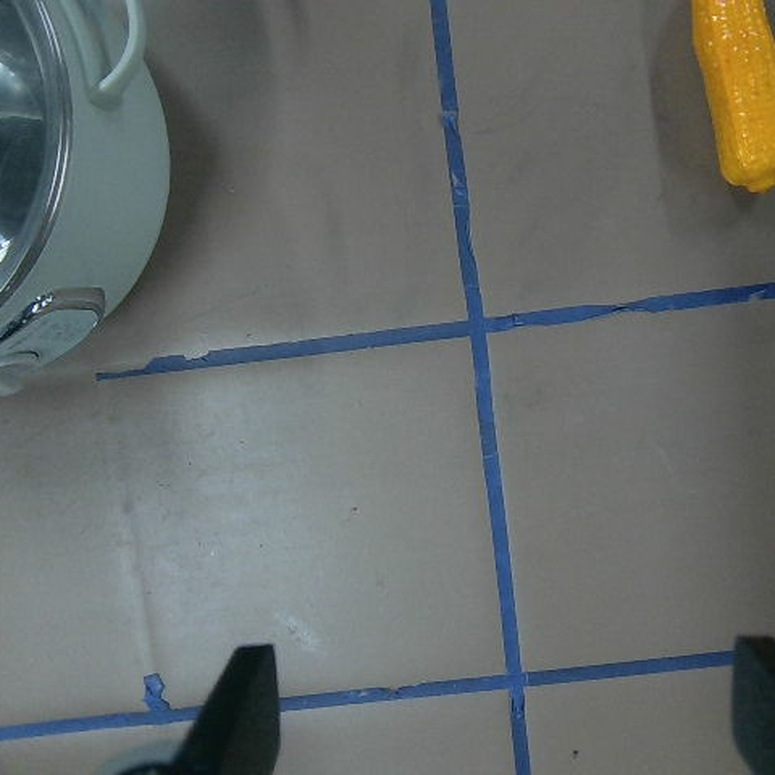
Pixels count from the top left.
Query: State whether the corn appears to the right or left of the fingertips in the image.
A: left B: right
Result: B
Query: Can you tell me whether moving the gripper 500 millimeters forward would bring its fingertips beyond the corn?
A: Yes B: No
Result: A
